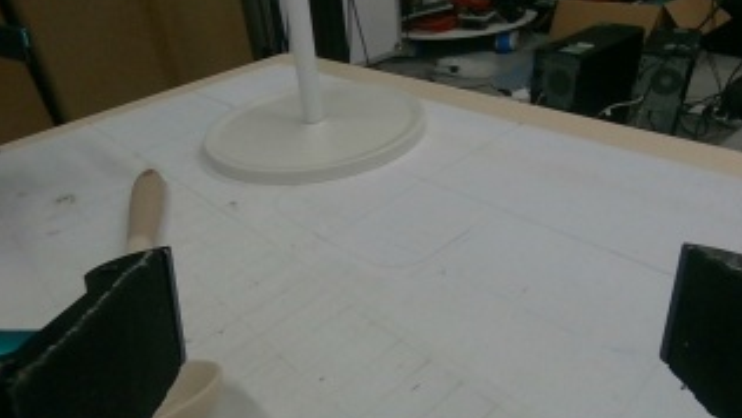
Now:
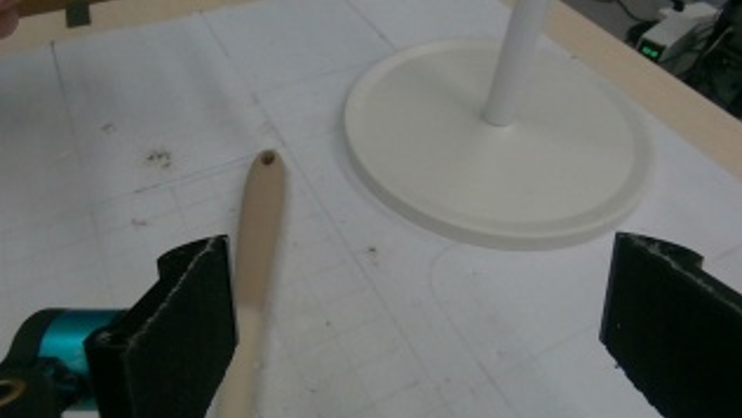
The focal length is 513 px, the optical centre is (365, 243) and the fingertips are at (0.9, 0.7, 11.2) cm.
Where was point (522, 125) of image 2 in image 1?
[332, 119]
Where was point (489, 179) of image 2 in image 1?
[311, 148]
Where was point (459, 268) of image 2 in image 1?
[297, 196]
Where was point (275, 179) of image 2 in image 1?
[155, 184]
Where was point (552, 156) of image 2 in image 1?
[354, 128]
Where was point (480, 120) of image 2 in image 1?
[302, 124]
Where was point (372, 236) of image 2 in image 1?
[231, 196]
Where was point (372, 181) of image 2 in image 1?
[228, 169]
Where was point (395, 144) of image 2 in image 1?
[242, 147]
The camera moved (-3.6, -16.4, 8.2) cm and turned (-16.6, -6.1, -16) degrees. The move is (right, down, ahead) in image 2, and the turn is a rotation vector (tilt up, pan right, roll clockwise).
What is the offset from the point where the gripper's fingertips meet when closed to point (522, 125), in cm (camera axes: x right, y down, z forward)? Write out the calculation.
In image 1: (332, 119)
Lens distortion: small
With the camera's turn undone = (332, 119) rotated by (16.6, 6.1, 16) degrees = (448, -51)
Disparity in y = -51 - 125 = -176 px
Pixels from centre = -51 - 243 = -294 px
Depth = (focal length × move down - pixels from centre × move ahead) / disparity = (513 × (-16.4) - (-294) × 8.2) / (-176) = (-8413.2 - (-2410.8)) / (-176) = -6002.4 / (-176) = 34.1 cm
Right of the camera = (x - centre x) × depth / focal length = (522 - 365) × 34.1 / 513 = 10.4 cm
Down from the camera = (y - centre y) × depth / focal length = (125 - 243) × 34.1 / 513 = -7.8 cm
From the fingertips = (right, down, depth) - fingertips = (10.4, -7.8, 34.1) - (0.9, 0.7, 11.2) = (9.5, -8.5, 22.9) cm
Between the fingers? no
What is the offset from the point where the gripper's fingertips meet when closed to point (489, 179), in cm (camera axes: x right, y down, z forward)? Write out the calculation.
In image 1: (311, 148)
Lens distortion: small
With the camera's turn undone = (311, 148) rotated by (16.6, 6.1, 16) degrees = (416, -22)
Disparity in y = -22 - 179 = -201 px
Pixels from centre = -22 - 243 = -265 px
Depth = (focal length × move down - pixels from centre × move ahead) / disparity = (513 × (-16.4) - (-265) × 8.2) / (-201) = (-8413.2 - (-2173)) / (-201) = -6240.2 / (-201) = 31.0 cm
Right of the camera = (x - centre x) × depth / focal length = (489 - 365) × 31.0 / 513 = 7.5 cm
Down from the camera = (y - centre y) × depth / focal length = (179 - 243) × 31.0 / 513 = -3.9 cm
From the fingertips = (right, down, depth) - fingertips = (7.5, -3.9, 31.0) - (0.9, 0.7, 11.2) = (6.6, -4.6, 19.8) cm
Between the fingers? no
